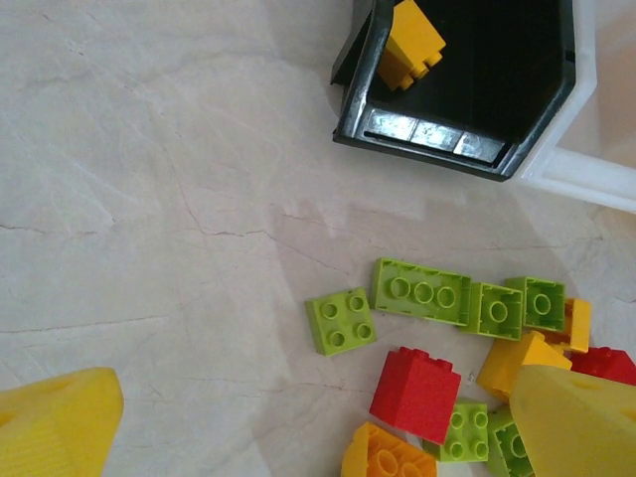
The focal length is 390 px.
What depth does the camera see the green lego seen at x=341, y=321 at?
21.7 cm
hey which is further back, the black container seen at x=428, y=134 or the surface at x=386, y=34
The black container seen at x=428, y=134
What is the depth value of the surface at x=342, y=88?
26.5 cm
